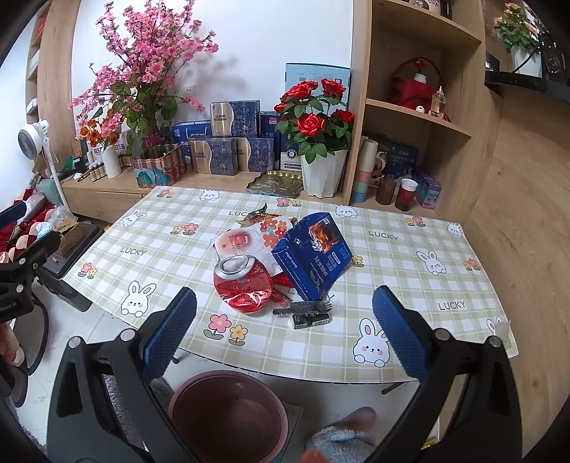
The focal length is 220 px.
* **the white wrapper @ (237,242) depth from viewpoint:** 40.3 cm
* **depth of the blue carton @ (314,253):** 43.6 cm
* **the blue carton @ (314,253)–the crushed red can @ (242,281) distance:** 16.3 cm
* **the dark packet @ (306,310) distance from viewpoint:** 37.1 cm
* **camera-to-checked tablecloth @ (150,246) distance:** 50.8 cm
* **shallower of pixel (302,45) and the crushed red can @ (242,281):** the crushed red can @ (242,281)
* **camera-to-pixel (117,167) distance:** 100.6 cm
